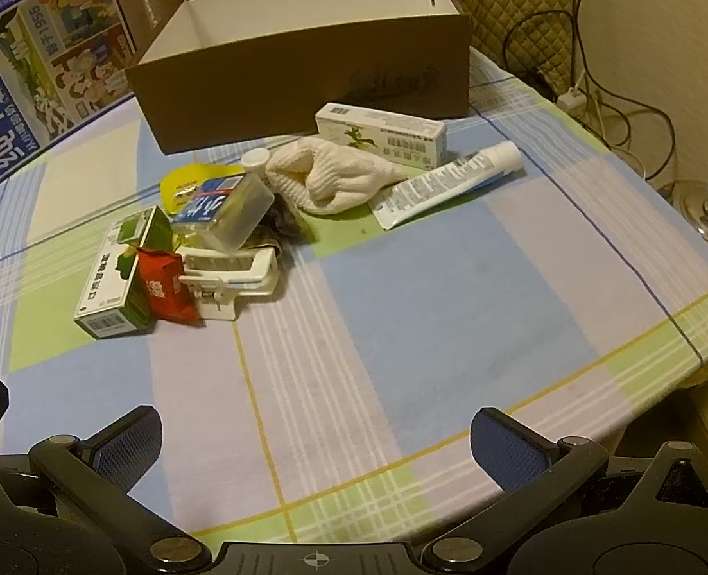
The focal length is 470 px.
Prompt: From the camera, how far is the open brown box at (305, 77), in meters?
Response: 0.434 m or so.

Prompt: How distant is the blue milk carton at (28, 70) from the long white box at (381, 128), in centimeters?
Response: Approximately 46.9 cm.

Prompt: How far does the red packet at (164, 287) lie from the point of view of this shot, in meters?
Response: I'd estimate 0.325 m.

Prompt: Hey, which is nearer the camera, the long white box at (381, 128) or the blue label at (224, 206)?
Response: I'd say the blue label.

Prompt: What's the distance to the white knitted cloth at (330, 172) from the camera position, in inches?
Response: The camera is 14.8 in from the white knitted cloth at (330, 172).

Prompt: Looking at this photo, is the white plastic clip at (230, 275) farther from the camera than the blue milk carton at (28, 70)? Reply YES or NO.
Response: NO

